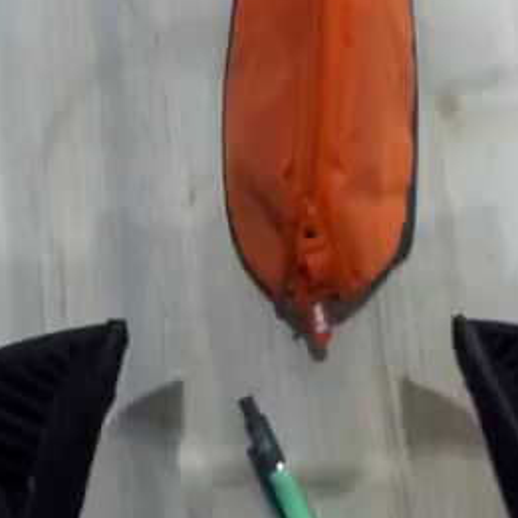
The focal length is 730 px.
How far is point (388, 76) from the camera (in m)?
0.281
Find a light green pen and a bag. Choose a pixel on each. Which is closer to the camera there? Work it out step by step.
Light green pen: at (296, 505), depth: about 31.2 cm
Bag: at (318, 100), depth: about 25.8 cm
Compare the depths: 25.8 < 31.2
Closer to the camera: bag
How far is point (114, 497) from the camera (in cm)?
31.9
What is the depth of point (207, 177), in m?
0.344
